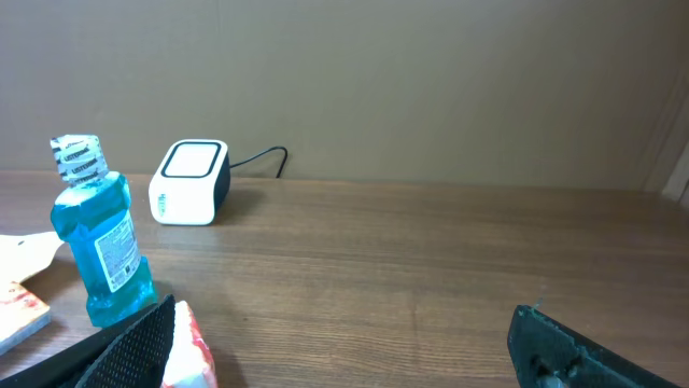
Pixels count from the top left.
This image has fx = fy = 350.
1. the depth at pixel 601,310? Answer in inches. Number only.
13.8
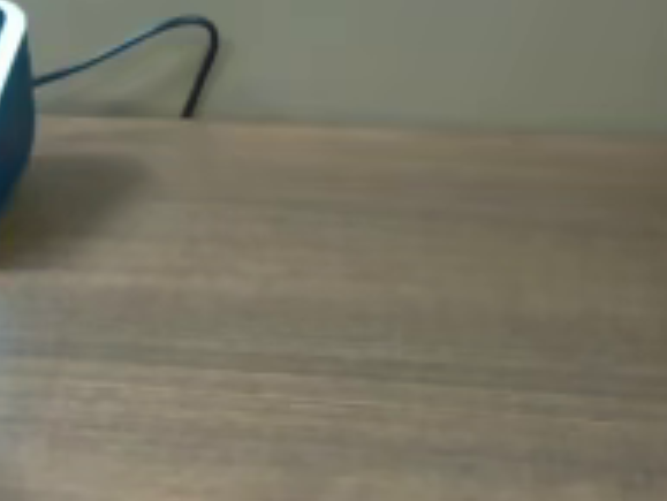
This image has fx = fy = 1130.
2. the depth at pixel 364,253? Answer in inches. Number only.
20.0
